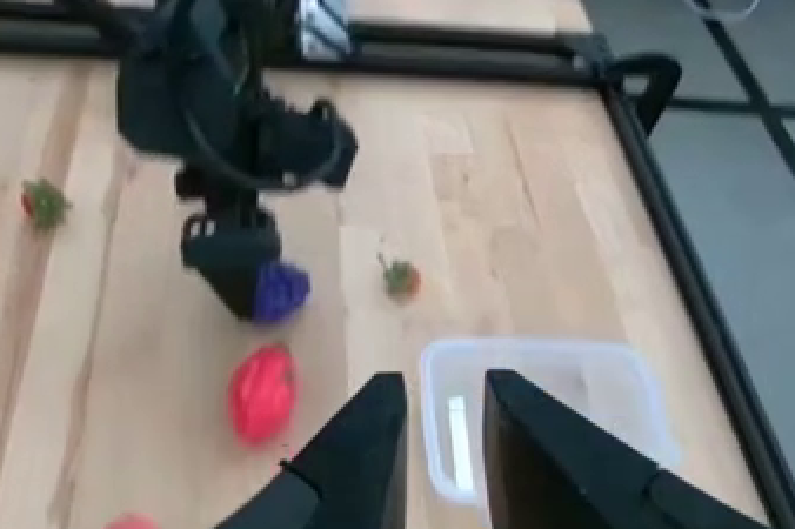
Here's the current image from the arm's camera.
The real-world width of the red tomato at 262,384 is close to 4.4 cm.
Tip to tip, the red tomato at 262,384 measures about 6.4 cm.
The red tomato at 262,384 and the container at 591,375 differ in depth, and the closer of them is the red tomato.
